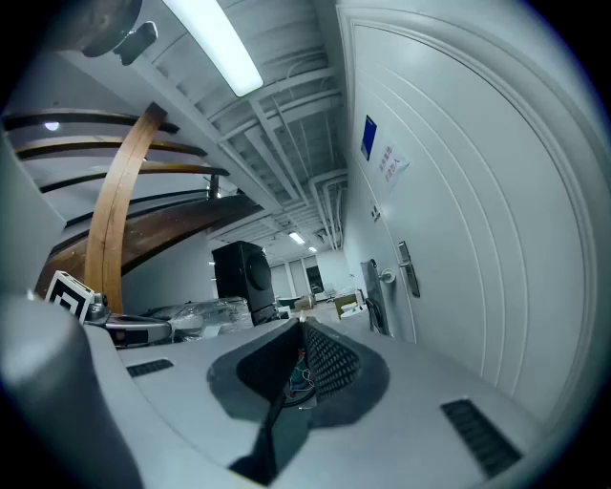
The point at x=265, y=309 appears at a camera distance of 1.61 meters.
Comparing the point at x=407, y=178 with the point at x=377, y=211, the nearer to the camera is the point at x=407, y=178.
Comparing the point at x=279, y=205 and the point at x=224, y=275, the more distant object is the point at x=279, y=205.
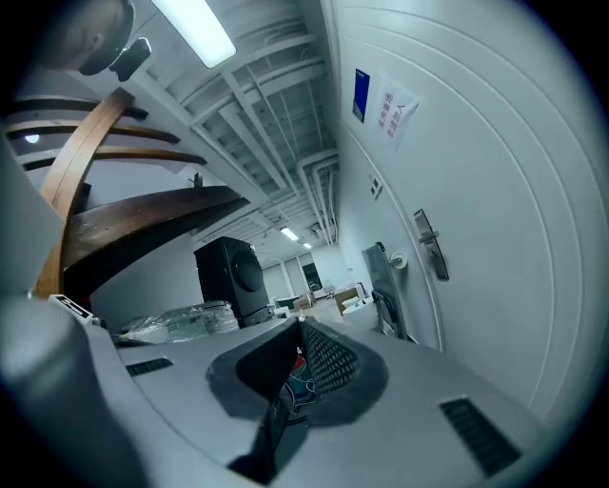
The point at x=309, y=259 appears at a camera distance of 4.90 meters.
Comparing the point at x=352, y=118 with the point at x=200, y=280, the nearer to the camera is the point at x=352, y=118.
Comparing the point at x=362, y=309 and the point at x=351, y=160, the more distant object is the point at x=362, y=309.
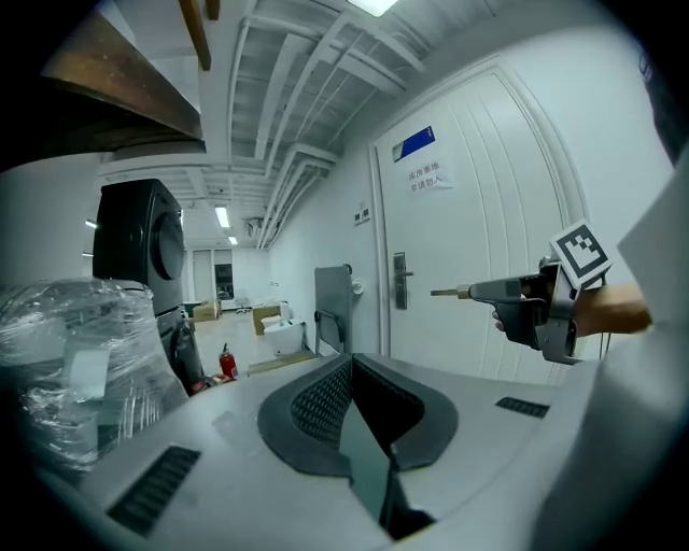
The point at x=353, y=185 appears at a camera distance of 1.31 meters.
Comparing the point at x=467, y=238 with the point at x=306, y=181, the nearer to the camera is the point at x=467, y=238.
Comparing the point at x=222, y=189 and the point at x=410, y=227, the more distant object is the point at x=222, y=189.
